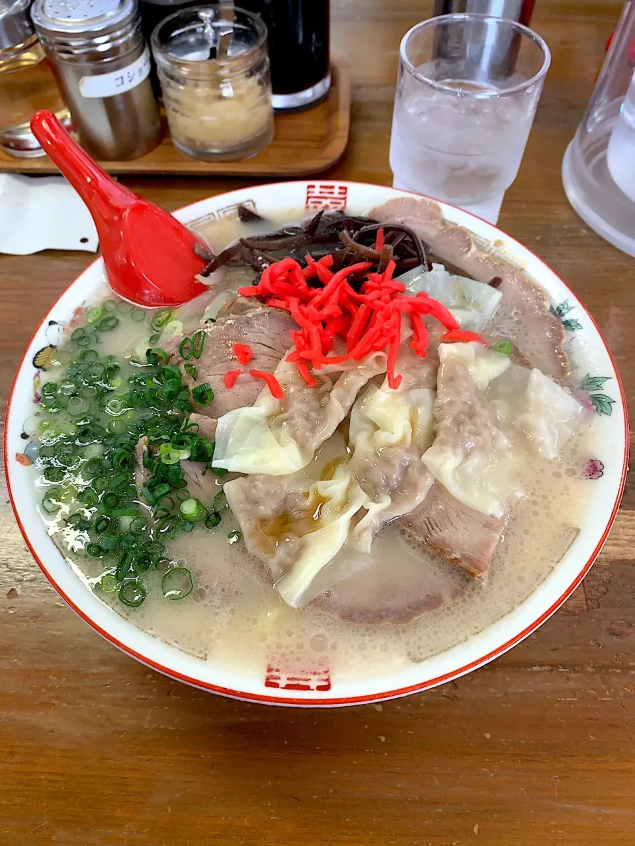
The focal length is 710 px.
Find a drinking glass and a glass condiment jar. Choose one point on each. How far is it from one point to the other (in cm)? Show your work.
Drinking glass: pixel (465, 108), depth ≈ 29.3 cm
Glass condiment jar: pixel (214, 81), depth ≈ 31.2 cm
Offset across the image ≈ 10.9 cm
Depth offset = 31.2 − 29.3 = 1.9 cm
Straight-line distance = √(offset across the image² + depth offset²) = √(10.9² + 1.9²) = 11.1 cm
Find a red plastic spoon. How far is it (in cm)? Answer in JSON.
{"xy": [127, 227], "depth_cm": 28.4}
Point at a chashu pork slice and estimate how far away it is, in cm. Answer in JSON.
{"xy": [483, 266], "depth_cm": 28.5}
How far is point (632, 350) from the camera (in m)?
0.291
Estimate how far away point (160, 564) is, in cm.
22.7
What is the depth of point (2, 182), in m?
0.348
